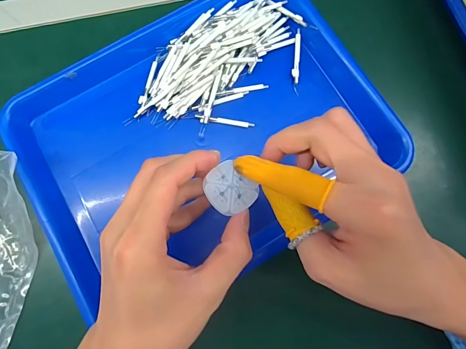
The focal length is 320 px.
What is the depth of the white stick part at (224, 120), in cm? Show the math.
Edge pixels: (194, 116), (255, 125)
True span ≈ 6.1 cm
Span in pixels = sqrt((255 - 194)^2 + (125 - 116)^2) = 62 px
Distance from the camera = focal length * true span / span in pixels = 320 * 6.1 / 62 = 31.5 cm
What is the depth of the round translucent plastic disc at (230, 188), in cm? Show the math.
Edge pixels: (210, 171), (248, 208)
True span ≈ 3.7 cm
Span in pixels = sqrt((248 - 210)^2 + (208 - 171)^2) = 53 px
Distance from the camera = focal length * true span / span in pixels = 320 * 3.7 / 53 = 22.3 cm
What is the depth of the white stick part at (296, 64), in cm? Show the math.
Edge pixels: (297, 28), (295, 91)
True span ≈ 6.5 cm
Span in pixels = sqrt((297 - 295)^2 + (91 - 28)^2) = 63 px
Distance from the camera = focal length * true span / span in pixels = 320 * 6.5 / 63 = 33.0 cm
